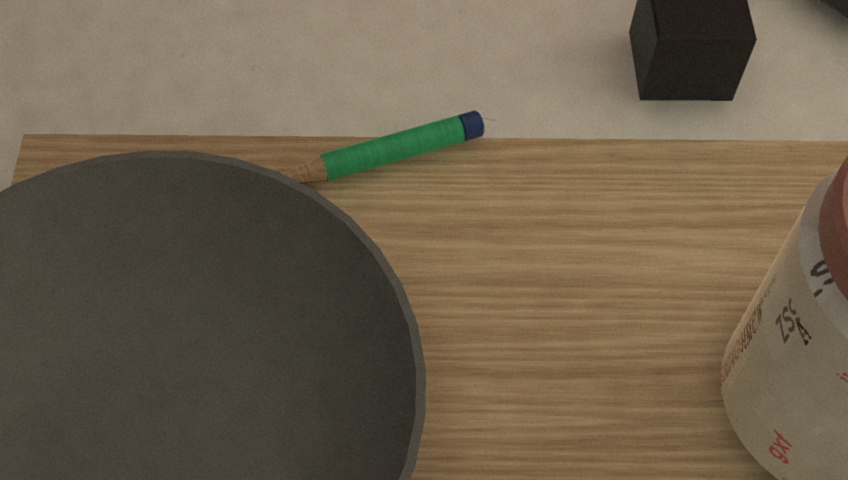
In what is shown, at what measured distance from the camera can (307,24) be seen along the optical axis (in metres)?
0.461

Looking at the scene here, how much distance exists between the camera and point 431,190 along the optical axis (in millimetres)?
414

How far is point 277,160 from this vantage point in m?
0.421

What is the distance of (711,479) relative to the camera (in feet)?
1.158

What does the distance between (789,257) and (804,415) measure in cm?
4.9

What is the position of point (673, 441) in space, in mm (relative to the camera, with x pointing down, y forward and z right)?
(68, 360, 84)

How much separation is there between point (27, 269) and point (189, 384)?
6.9cm

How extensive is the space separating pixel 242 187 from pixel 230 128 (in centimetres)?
6.5

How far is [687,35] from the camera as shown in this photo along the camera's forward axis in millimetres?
409

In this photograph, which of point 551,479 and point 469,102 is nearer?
point 551,479

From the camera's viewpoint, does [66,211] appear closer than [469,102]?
Yes

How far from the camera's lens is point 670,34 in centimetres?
40.9

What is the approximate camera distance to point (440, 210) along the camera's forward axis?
40.9 centimetres

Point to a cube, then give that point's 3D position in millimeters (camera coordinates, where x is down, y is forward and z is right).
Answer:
(690,48), at (-74, 414, 103)

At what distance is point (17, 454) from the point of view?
349mm

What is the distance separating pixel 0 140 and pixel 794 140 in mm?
317

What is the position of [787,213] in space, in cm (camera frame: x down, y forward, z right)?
(-1.0, 41.1, 13.9)

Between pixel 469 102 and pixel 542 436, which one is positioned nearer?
pixel 542 436
